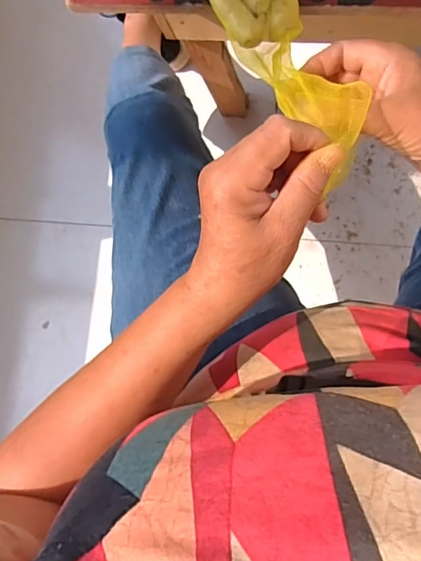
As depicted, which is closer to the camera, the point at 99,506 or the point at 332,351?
the point at 99,506

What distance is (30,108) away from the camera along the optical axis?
39.97 inches

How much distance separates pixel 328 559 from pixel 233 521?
37 mm

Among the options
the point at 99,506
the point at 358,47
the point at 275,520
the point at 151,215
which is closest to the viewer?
the point at 275,520

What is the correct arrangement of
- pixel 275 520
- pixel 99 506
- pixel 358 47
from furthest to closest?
pixel 358 47 → pixel 99 506 → pixel 275 520

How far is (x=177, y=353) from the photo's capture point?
0.990ft

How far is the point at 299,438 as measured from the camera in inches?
8.48

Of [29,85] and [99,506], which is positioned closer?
[99,506]

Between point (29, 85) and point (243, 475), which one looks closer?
point (243, 475)

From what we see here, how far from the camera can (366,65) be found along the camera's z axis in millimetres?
322

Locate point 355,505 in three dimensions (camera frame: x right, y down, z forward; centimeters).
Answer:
(5.5, 8.4, 19.0)

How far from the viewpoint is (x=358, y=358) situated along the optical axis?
1.070 ft

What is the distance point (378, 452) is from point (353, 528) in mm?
32

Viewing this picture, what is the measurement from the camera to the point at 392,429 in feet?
0.68

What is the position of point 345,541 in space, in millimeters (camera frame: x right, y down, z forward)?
(49, 92, 181)

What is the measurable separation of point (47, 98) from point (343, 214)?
669mm

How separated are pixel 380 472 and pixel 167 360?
14.4 centimetres

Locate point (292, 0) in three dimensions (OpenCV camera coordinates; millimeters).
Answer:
(65, -221, 360)

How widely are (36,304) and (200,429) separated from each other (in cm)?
76.8

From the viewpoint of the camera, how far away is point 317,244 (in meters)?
0.84

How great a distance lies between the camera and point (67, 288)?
0.93m

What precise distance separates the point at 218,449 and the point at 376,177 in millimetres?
715

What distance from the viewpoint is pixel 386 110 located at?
0.30m
